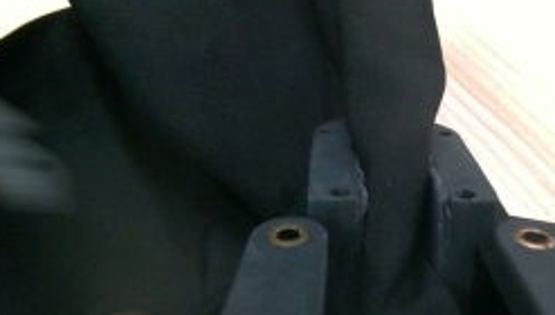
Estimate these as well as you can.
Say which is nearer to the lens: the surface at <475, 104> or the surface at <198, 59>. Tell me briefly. the surface at <198, 59>
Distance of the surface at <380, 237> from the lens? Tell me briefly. Approximately 8.8 cm.
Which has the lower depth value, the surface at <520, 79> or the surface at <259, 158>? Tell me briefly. The surface at <259, 158> is nearer.
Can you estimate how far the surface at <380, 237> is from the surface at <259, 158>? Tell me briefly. 6.2 cm or so.
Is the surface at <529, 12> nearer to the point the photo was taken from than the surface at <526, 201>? No.
